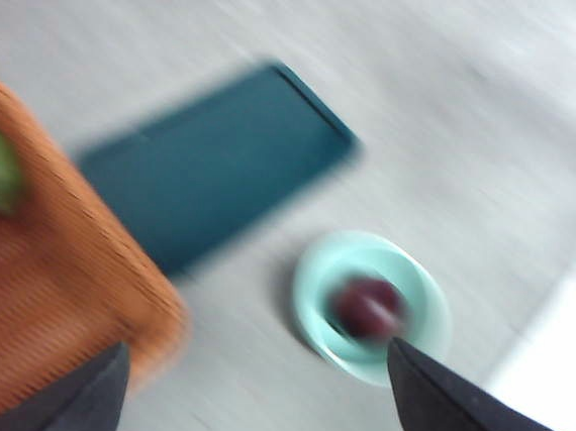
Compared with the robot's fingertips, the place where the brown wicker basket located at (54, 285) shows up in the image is higher.
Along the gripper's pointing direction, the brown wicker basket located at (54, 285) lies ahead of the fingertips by 23.0 cm.
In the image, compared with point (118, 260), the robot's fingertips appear lower.
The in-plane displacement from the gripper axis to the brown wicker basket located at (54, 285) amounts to 16.7 cm left and 9.1 cm down.
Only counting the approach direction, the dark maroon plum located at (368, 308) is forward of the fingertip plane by 22.7 cm.
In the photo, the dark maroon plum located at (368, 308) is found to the right of the gripper.
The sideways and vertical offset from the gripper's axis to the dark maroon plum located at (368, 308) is 8.7 cm right and 11.0 cm down.
